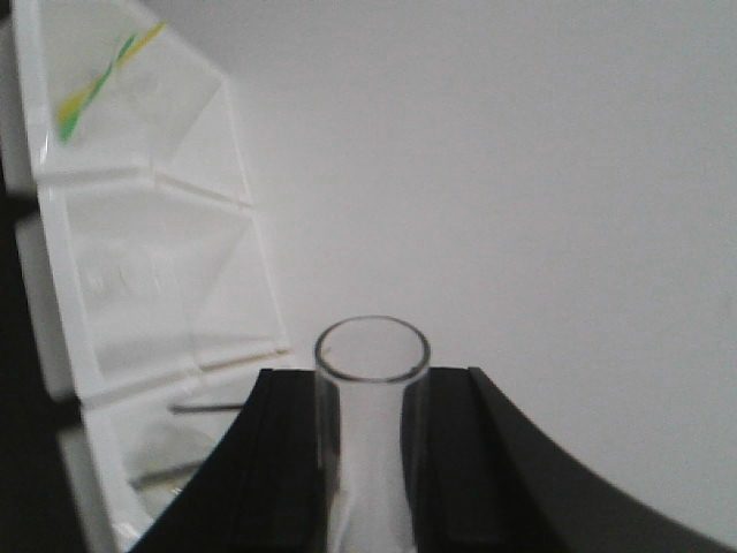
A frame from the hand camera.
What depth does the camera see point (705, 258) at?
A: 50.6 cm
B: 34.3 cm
A
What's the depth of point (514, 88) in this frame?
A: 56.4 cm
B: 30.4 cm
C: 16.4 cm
A
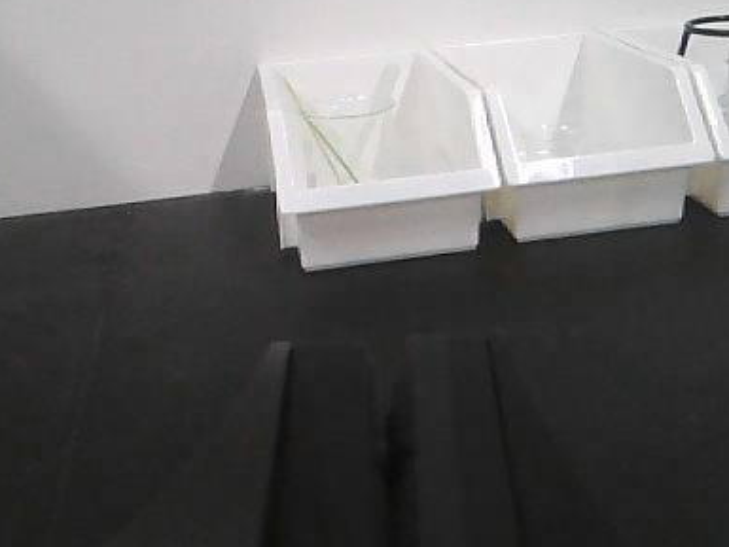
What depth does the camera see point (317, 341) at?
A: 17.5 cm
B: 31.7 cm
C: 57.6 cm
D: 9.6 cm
C
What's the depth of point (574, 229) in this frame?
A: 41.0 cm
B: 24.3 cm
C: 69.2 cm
C
